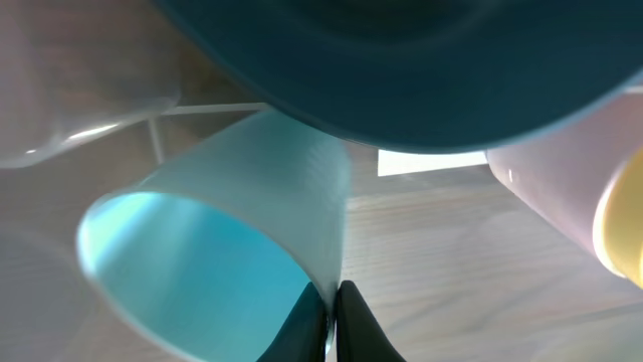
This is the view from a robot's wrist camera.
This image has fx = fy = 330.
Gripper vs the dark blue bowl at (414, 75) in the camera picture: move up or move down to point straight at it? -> Up
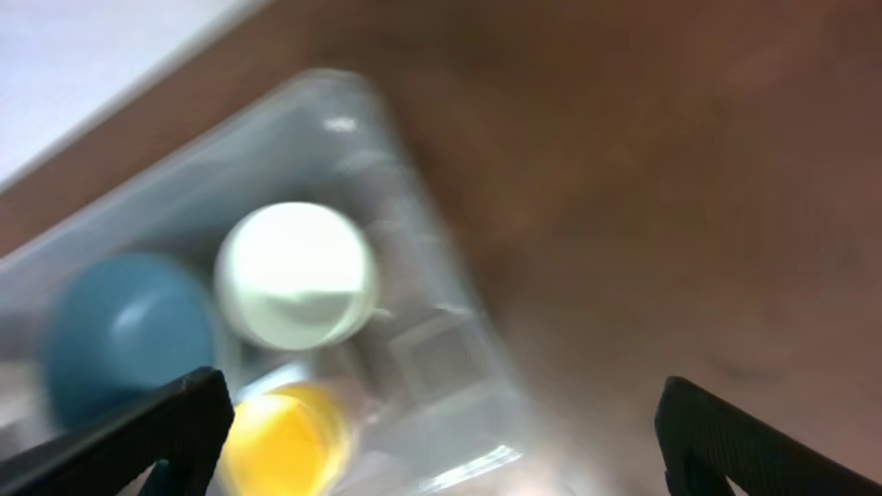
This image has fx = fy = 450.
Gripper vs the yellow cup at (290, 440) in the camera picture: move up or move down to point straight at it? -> Down
